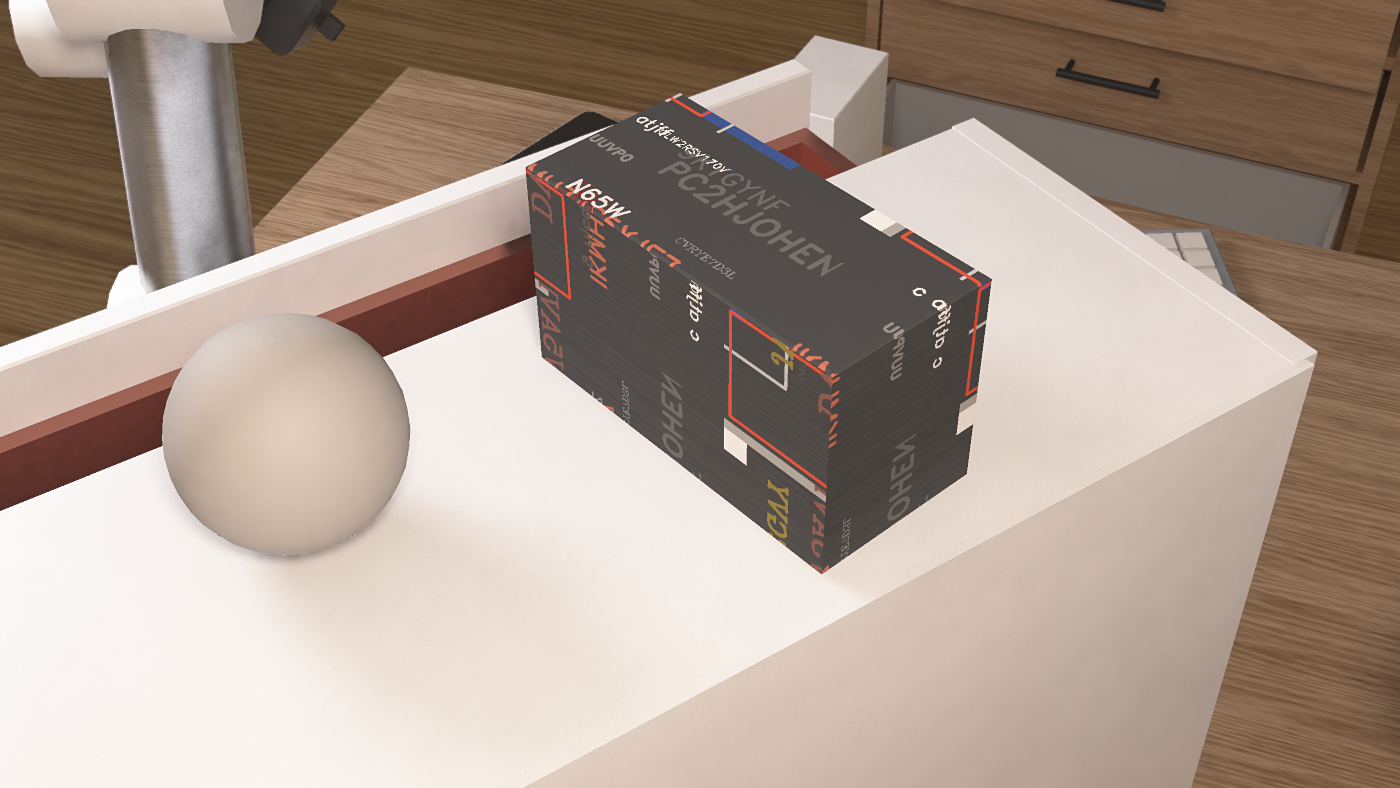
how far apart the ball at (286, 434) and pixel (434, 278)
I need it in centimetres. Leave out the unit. 21.2
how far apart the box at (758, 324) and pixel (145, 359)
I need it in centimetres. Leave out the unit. 25.8
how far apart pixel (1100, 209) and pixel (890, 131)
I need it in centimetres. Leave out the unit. 173.5
